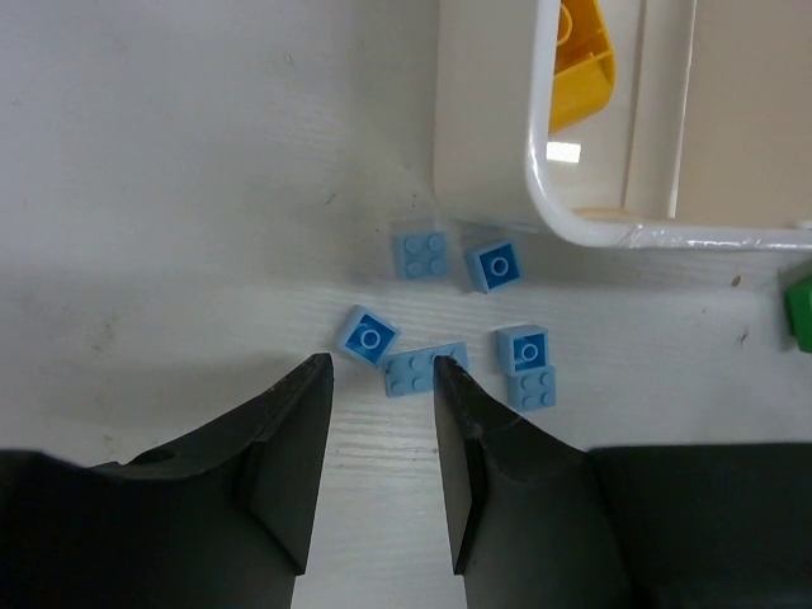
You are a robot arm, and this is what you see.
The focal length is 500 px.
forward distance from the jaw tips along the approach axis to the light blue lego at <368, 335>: 1.9 centimetres.
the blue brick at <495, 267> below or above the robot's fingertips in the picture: Above.
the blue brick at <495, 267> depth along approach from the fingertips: 4.4 centimetres.
